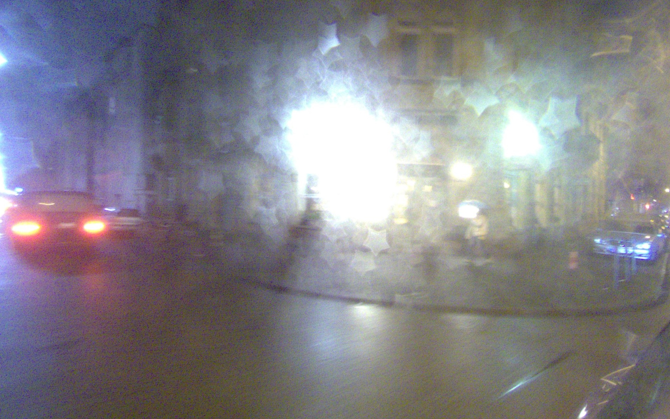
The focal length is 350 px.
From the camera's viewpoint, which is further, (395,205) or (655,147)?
(655,147)

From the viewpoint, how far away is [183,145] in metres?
21.5

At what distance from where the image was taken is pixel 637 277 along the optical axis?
8274 millimetres

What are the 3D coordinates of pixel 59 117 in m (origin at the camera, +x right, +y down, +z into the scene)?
(-45.23, -14.57, 56.72)

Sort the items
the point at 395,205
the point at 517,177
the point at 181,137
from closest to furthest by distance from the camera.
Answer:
1. the point at 395,205
2. the point at 517,177
3. the point at 181,137

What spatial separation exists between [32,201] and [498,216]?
1405 cm

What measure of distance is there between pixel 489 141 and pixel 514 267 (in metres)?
4.36

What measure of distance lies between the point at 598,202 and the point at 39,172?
3149cm

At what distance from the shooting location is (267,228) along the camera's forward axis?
15.1 metres

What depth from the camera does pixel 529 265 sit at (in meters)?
9.64

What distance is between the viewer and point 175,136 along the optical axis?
73.1 feet

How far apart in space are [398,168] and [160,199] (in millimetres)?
18875

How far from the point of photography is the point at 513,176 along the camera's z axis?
535 inches

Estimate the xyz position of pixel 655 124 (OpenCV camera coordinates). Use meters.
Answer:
(34.80, -8.85, 38.20)

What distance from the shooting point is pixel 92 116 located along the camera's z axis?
38783 millimetres

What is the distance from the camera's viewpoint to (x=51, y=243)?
32.1ft

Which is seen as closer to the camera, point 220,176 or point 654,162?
point 220,176

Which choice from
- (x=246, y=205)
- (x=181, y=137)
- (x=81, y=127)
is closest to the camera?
(x=246, y=205)

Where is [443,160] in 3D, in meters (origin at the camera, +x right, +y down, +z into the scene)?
(3.69, -1.61, 11.88)

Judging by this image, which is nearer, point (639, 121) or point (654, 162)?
point (654, 162)

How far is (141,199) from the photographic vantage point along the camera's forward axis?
2732 centimetres

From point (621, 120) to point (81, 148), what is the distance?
76641 millimetres

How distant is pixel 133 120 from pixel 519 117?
2852cm
